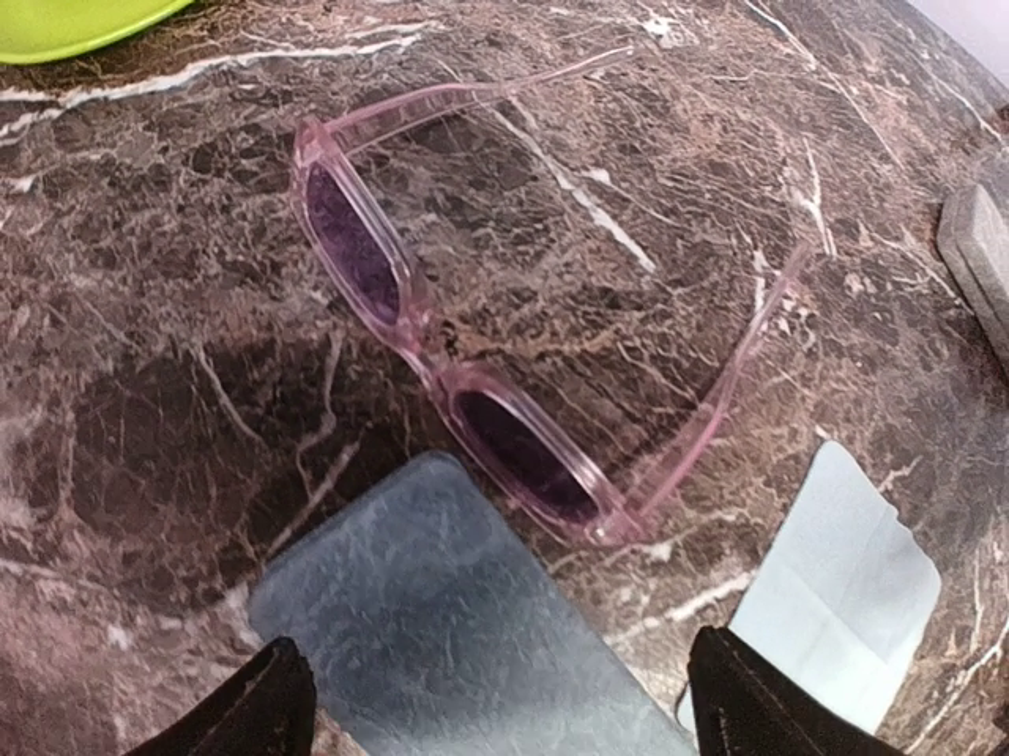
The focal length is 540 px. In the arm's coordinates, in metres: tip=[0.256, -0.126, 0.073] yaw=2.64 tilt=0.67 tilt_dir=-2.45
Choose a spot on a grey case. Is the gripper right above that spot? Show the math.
Grey case: at (446, 646)
Spot straight below the gripper: (469, 629)
Error right in the picture ≈ -0.005 m
Error up in the picture ≈ -0.004 m
Picture right, in the arm's axes = (cos(yaw), sin(yaw)) = (cos(2.64), sin(2.64)) = (-0.877, 0.481)
Picture up, in the arm's axes = (-sin(yaw), cos(yaw)) = (-0.481, -0.877)
Move = error right × picture right + error up × picture up = -0.005 × (-0.877, 0.481) + (-0.004) × (-0.481, -0.877) = (0.006, 0.001) m
Goal = tip + move = (0.256, -0.126) + (0.006, 0.001) = (0.262, -0.125) m
Length of the move = √(0.006² + 0.001²) = 0.006 m
Lined up (within 0.02 m)? 0.006 < 0.02, so yes
